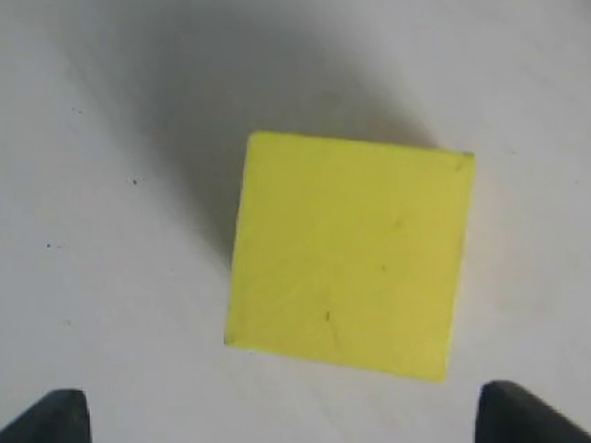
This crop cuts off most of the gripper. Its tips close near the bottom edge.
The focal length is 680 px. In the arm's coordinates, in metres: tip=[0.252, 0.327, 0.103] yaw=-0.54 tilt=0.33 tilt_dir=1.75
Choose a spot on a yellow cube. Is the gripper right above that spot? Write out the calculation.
Yellow cube: pixel (344, 254)
Going straight down, the gripper lands at: (328, 353)
Error right in the image ≈ 0.003 m
Error up in the image ≈ 0.025 m
Image right, in the arm's axes = (cos(yaw), sin(yaw)) = (cos(-0.54), sin(-0.54)) = (0.858, -0.514)
Image up, in the arm's axes = (-sin(yaw), cos(yaw)) = (0.514, 0.858)
Move = error right × image right + error up × image up = 0.003 × (0.858, -0.514) + 0.025 × (0.514, 0.858) = (0.015, 0.020) m
Target = tip + move = (0.252, 0.327) + (0.015, 0.020) = (0.267, 0.347) m
Length of the move = √(0.015² + 0.020²) = 0.025 m
Lined up (within 0.02 m)? 0.025 ≥ 0.02, so no
